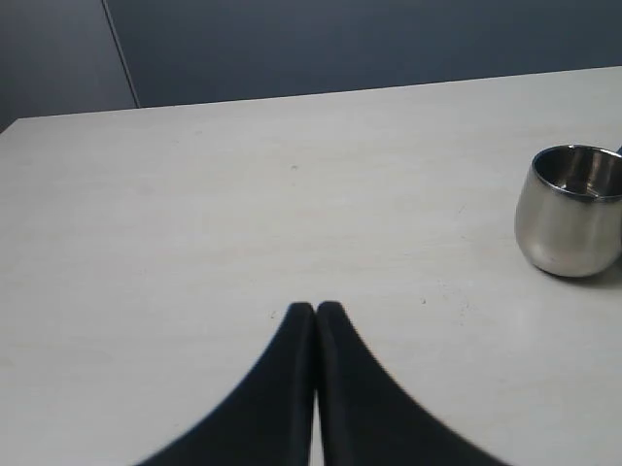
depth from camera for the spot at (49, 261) Estimated at 43.5 cm.
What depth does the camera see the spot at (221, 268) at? The depth is 41.0 cm.
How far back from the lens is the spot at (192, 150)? 59.2 cm from the camera.
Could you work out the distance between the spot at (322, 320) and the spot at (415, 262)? They're about 30.4 cm apart.
